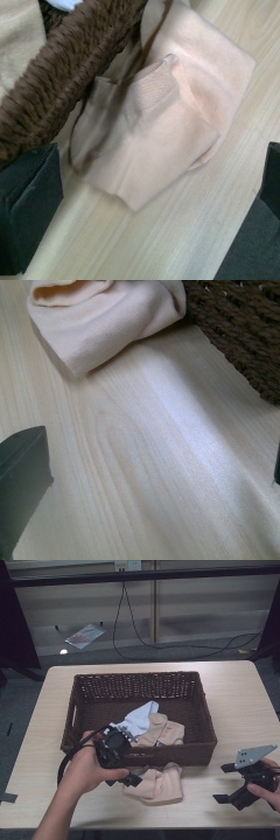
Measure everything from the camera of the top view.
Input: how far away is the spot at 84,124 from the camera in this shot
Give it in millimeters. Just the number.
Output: 188
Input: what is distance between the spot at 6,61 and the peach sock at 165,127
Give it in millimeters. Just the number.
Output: 116
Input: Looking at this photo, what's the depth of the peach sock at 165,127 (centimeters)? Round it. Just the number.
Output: 18
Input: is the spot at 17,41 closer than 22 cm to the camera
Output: Yes
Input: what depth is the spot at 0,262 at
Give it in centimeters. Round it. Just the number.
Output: 6
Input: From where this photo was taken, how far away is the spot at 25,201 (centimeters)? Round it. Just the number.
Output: 7
